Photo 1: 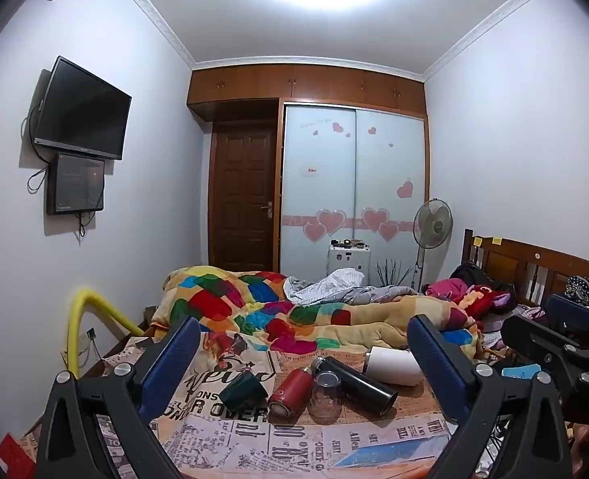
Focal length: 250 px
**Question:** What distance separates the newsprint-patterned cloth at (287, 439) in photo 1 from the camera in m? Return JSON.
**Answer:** {"estimate_m": 0.35}

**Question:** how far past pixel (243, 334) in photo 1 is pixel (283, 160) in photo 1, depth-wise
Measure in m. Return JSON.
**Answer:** {"estimate_m": 1.44}

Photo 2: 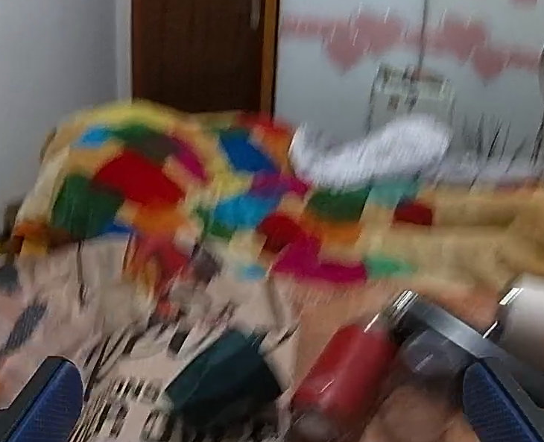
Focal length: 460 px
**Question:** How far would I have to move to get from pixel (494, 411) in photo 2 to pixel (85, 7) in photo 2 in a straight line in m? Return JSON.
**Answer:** {"estimate_m": 2.65}

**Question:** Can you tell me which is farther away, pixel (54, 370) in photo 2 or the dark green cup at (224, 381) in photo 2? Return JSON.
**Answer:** {"estimate": "dark green cup at (224, 381) in photo 2"}

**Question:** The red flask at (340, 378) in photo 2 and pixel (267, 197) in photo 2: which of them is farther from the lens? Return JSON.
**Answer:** {"estimate": "pixel (267, 197) in photo 2"}

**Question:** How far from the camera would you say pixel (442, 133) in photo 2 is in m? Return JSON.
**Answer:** {"estimate_m": 1.22}

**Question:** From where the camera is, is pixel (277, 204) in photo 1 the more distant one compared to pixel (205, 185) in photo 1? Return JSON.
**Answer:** {"estimate": false}

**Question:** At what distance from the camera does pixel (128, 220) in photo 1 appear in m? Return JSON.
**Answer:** {"estimate_m": 1.49}

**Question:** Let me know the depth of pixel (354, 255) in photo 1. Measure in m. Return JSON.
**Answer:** {"estimate_m": 2.06}

